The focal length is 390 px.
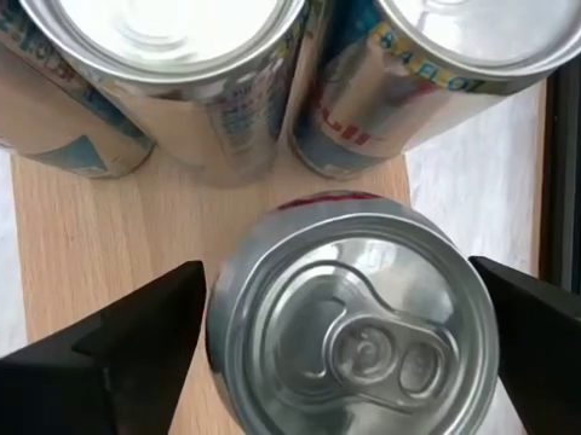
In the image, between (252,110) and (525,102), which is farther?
(525,102)

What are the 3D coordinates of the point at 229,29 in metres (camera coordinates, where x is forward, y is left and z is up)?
(0.068, 0.011, 0.033)

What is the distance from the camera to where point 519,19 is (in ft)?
0.243

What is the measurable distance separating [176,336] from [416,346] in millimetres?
50

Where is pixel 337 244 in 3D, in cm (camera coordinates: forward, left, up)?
(7.8, -0.9, -0.5)

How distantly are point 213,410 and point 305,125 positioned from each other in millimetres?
142

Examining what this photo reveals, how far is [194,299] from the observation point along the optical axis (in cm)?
9.5

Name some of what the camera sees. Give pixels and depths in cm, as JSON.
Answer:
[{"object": "silver-topped can", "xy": [355, 320], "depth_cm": 7.5}]

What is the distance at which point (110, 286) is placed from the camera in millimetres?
190

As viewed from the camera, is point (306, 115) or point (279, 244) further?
point (306, 115)

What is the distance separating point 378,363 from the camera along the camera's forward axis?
75 mm

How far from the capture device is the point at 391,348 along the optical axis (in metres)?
0.076

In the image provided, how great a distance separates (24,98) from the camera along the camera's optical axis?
0.097 meters

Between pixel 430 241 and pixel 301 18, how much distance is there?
0.163 feet

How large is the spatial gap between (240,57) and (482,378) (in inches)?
3.03

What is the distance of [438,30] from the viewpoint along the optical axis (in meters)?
0.072

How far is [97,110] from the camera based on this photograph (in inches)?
5.00

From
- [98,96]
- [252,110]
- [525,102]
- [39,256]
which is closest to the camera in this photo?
[252,110]
